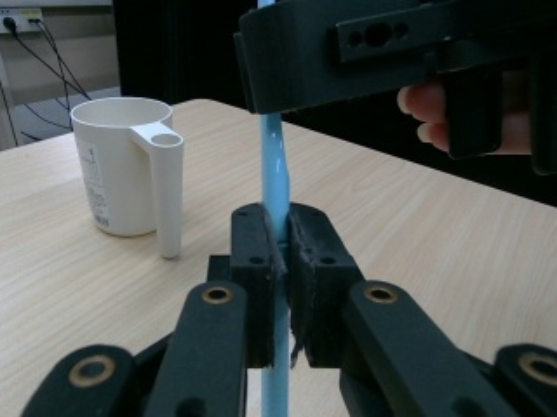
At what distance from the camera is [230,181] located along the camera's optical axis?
1.341 ft

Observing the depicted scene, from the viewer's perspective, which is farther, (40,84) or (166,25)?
(40,84)

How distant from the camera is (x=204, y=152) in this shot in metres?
0.468

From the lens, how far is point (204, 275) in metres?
0.280

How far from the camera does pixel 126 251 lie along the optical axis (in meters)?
0.291

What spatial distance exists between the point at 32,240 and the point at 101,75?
1556 millimetres

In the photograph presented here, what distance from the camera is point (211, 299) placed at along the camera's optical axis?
0.229ft

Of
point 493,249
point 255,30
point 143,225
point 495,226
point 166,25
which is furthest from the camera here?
point 166,25

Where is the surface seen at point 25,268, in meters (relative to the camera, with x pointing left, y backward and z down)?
(0.186, -0.261, 0.044)

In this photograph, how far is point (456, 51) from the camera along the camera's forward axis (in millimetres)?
95

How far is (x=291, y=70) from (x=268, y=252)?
0.045 m

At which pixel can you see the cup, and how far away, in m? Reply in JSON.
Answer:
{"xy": [127, 164], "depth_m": 0.266}

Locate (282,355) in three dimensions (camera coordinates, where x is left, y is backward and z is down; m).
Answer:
(-0.001, -0.096, 0.037)

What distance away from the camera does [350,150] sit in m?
0.520

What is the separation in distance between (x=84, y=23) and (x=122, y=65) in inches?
13.91

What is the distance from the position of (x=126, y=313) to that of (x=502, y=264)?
1.019 ft

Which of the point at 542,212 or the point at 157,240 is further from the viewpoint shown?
the point at 542,212

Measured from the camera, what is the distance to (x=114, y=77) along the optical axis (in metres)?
1.640
